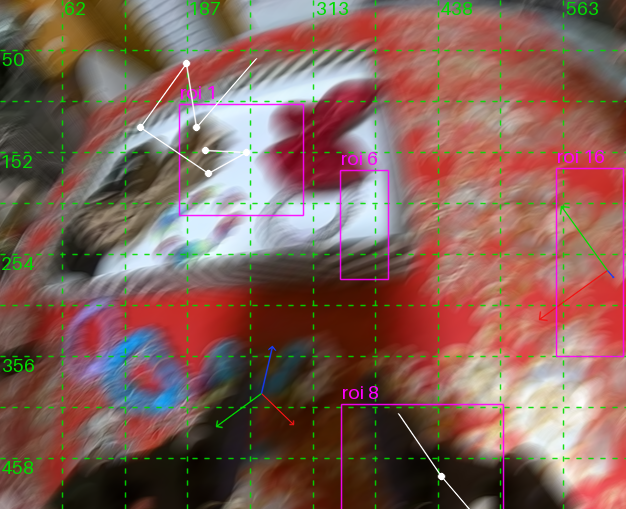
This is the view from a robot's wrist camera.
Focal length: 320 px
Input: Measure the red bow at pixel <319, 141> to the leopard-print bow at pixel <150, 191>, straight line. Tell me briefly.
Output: Roughly 14.9 centimeters.
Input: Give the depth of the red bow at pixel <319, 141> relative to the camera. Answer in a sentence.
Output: The depth is 20.0 centimeters.
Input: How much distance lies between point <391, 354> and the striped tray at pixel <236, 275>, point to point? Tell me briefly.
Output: ~8.9 centimeters
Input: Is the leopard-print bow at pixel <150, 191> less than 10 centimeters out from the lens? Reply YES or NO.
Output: NO.
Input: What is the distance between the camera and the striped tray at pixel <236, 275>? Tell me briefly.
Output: Around 16.3 centimeters.
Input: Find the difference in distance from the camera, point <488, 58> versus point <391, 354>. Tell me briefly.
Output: Around 11.6 centimeters deeper.
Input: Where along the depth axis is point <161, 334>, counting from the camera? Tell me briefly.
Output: Roughly 18.7 centimeters from the viewpoint.
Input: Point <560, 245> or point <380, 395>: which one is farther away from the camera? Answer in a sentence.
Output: The more distant is point <560, 245>.
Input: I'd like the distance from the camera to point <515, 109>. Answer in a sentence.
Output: It's about 20.5 centimeters away.
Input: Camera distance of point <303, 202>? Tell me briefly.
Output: Roughly 20.3 centimeters from the viewpoint.
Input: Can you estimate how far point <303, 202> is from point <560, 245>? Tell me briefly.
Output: ~16.2 centimeters
